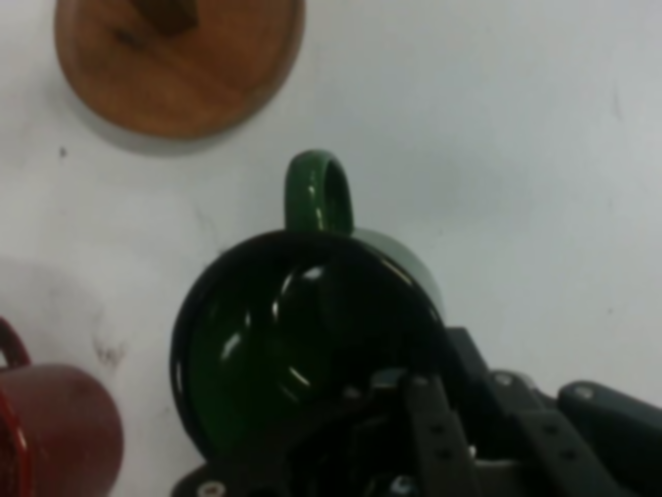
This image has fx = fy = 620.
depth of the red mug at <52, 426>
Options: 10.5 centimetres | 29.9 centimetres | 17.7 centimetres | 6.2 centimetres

29.9 centimetres

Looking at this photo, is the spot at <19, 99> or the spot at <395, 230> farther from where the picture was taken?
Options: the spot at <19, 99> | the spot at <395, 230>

the spot at <19, 99>

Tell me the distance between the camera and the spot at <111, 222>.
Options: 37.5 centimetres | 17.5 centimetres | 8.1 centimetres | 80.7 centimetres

37.5 centimetres

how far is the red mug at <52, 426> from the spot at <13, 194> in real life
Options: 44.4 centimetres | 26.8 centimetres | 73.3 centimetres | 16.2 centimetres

16.2 centimetres

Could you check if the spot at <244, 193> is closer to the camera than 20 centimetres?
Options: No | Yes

No

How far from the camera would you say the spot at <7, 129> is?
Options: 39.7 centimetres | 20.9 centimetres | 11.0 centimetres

39.7 centimetres

